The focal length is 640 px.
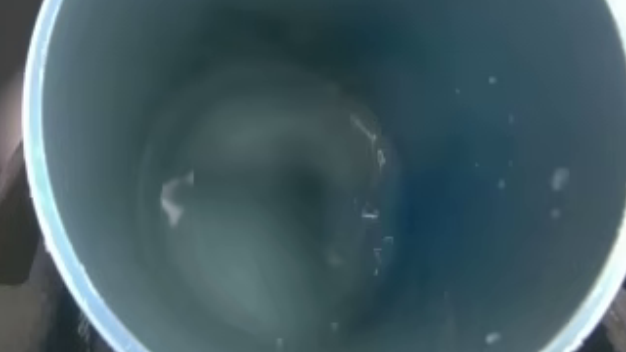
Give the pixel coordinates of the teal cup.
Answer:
[335, 132]

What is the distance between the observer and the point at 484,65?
0.099 metres

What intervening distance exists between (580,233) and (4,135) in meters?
0.274

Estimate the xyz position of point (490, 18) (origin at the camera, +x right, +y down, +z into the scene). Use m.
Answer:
(0.025, -0.023, 0.092)

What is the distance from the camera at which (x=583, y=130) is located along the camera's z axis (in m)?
0.081

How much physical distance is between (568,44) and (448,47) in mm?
26

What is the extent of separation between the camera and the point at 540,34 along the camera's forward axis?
8.5 centimetres

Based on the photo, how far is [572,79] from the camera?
0.270ft

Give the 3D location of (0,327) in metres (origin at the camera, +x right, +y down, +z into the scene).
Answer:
(-0.036, 0.018, 0.072)

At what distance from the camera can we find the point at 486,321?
3.42 inches

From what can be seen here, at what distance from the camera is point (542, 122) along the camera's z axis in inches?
3.53

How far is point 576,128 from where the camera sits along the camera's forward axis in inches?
3.26

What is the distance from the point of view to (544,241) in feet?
0.281
